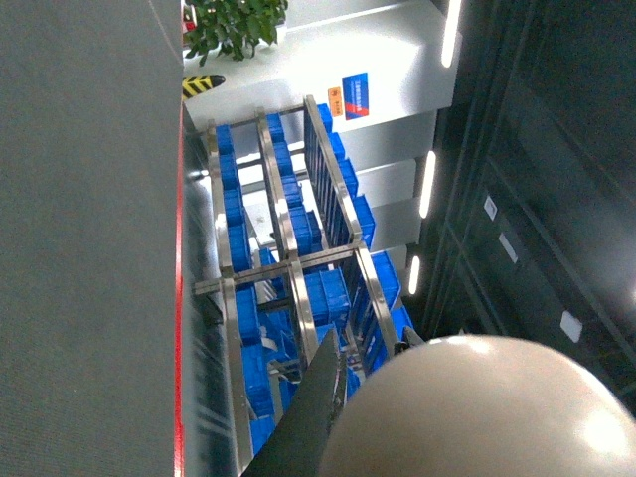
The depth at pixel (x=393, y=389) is 74 millimetres.
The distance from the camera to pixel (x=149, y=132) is 750 millimetres.
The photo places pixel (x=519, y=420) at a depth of 62 millimetres.
